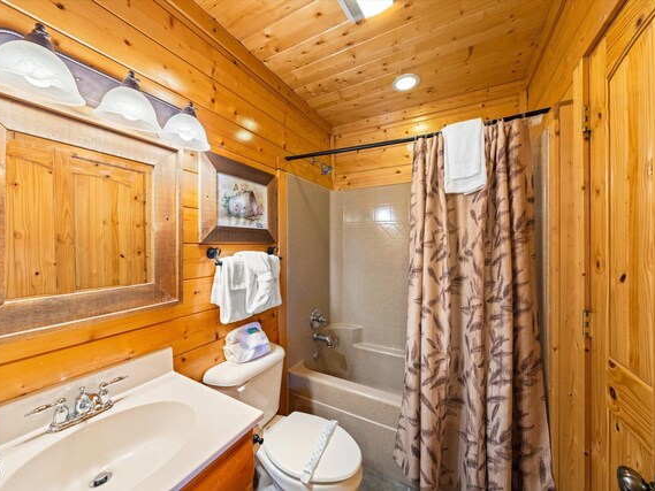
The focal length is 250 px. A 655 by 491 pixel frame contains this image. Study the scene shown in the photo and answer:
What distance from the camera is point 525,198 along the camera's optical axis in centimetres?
125

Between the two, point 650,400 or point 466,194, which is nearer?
point 650,400

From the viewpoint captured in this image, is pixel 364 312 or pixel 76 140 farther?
pixel 364 312

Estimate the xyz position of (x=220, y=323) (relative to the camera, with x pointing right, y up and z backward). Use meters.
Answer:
(-0.57, -0.41, -1.32)

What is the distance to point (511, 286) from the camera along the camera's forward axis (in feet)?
3.99

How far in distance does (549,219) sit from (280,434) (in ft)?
5.32

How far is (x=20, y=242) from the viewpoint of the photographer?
2.33ft

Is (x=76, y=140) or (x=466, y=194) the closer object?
(x=76, y=140)

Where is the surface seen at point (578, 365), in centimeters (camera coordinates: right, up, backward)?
(95, -45, -99)

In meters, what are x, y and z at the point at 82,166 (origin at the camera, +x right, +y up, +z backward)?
(-0.85, 0.27, -0.84)

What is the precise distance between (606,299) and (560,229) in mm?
406

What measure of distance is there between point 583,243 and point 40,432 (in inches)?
73.9

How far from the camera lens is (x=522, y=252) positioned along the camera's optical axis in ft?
4.00

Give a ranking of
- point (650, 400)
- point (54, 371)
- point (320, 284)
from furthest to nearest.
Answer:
point (320, 284) → point (54, 371) → point (650, 400)

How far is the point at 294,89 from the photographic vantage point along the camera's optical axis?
1887 mm

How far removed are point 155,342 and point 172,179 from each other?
0.70 metres

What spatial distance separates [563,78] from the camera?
47.1 inches

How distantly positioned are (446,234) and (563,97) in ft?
2.57

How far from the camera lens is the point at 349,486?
3.42ft

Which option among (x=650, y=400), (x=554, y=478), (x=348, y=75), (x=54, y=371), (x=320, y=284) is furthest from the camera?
(x=320, y=284)

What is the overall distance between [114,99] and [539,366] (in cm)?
208

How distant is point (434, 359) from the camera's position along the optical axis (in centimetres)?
132

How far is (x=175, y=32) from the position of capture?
114 centimetres
